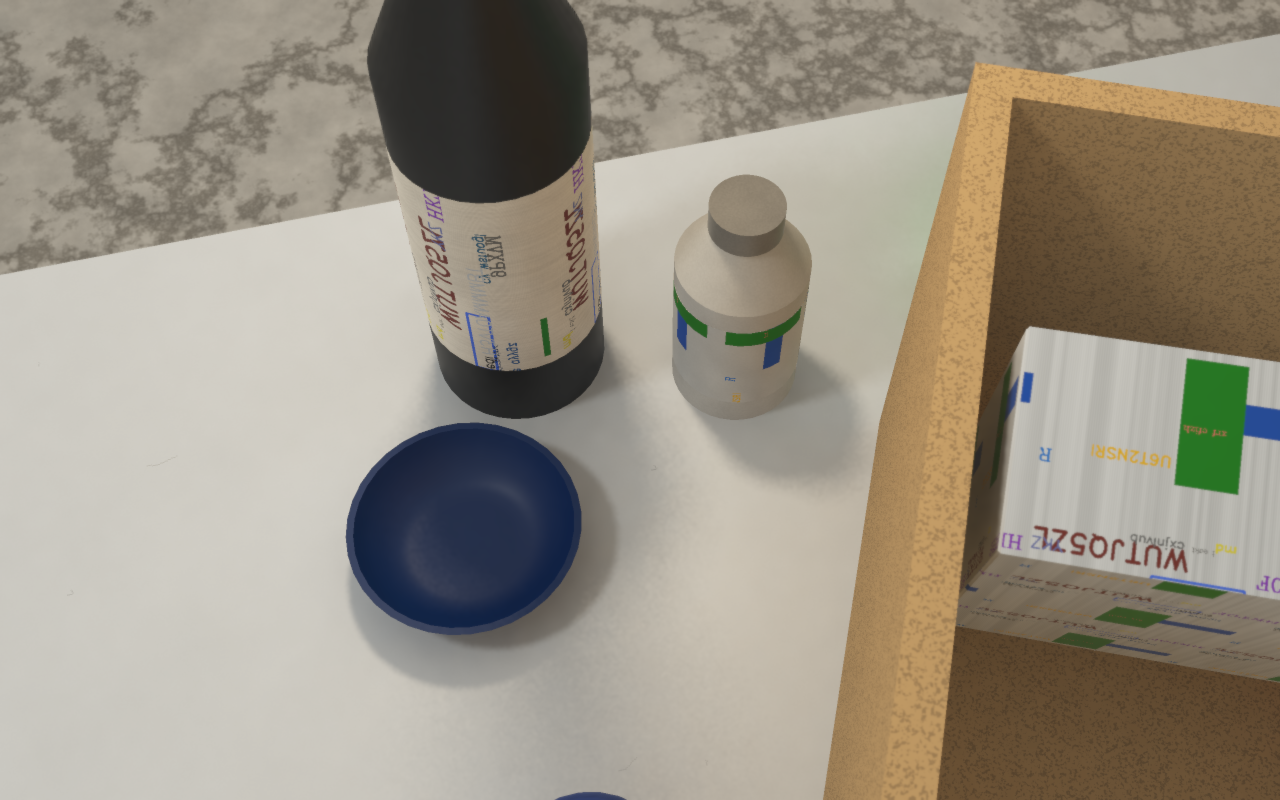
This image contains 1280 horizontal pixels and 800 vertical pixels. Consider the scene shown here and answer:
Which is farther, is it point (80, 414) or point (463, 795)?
point (80, 414)

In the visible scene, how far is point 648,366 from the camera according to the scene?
641 mm

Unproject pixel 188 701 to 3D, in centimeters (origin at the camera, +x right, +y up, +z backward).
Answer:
(-17.9, -11.9, -56.2)

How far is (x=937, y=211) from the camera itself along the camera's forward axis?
1.608ft

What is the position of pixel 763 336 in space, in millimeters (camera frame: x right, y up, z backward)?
(50, 26, -572)

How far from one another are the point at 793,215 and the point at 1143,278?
226 mm

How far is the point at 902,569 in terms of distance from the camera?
372 mm

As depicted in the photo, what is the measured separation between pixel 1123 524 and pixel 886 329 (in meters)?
0.298

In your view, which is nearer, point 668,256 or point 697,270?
point 697,270

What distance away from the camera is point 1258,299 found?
48.4 centimetres

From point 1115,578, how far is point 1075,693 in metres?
0.210

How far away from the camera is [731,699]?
56.0 cm

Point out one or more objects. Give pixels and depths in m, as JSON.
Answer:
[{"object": "bowl", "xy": [463, 528], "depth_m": 0.596}]

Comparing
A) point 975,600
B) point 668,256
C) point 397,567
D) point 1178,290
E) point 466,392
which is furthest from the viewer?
point 668,256

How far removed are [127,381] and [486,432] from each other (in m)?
0.173

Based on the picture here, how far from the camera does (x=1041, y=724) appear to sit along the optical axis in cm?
55.1

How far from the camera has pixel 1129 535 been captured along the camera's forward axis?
1.178 ft

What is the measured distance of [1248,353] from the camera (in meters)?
0.509
